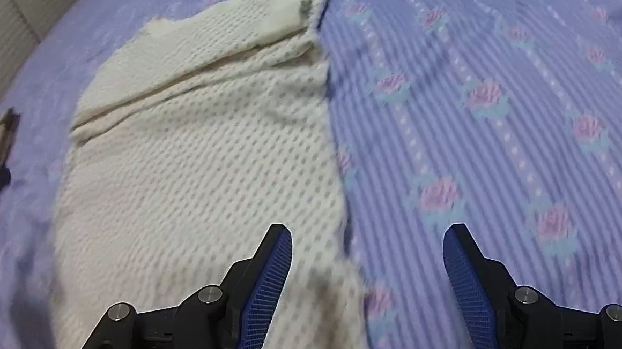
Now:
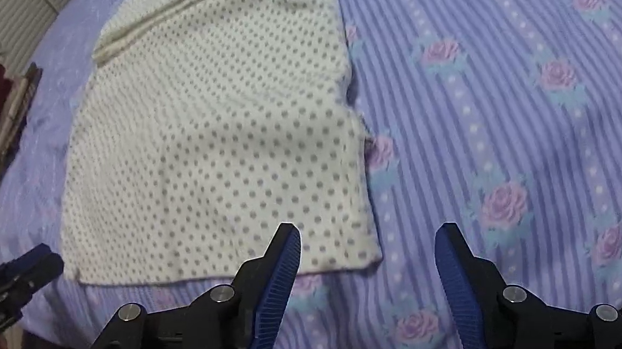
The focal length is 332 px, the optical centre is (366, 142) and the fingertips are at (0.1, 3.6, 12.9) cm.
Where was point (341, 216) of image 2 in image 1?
out of view
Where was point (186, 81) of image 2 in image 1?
[171, 190]
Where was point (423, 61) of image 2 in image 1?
[421, 206]
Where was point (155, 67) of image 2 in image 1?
[136, 163]
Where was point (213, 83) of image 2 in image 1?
[200, 199]
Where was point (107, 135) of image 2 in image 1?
[91, 229]
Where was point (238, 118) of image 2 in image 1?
[229, 250]
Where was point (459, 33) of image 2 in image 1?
[458, 173]
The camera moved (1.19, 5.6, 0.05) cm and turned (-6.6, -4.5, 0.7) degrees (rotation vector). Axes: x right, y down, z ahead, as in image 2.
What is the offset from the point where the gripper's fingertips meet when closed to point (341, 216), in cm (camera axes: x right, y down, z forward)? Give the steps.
Same point in image 1: out of view, so can't triangulate
Depth: about 14.5 cm
Right of the camera = (x - centre x) * depth / focal length = (341 - 366) * 14.5 / 332 = -1.1 cm
Down from the camera = (y - centre y) * depth / focal length = (216 - 142) * 14.5 / 332 = 3.2 cm
From the fingertips = (right, down, depth) - fingertips = (-1.1, 3.2, 14.5) - (0.1, 3.6, 12.9) = (-1.2, -0.4, 1.6) cm
Between the fingers? no
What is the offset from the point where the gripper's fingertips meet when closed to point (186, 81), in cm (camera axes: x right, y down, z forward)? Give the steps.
Same point in image 1: (171, 190)
Lens distortion: too large to triangulate
Depth: about 21.4 cm
Right of the camera: about -13.2 cm
Down from the camera: about -4.4 cm
From the fingertips = (right, down, depth) - fingertips = (-13.2, -4.4, 21.4) - (0.1, 3.6, 12.9) = (-13.3, -8.0, 8.5) cm
Between the fingers? no
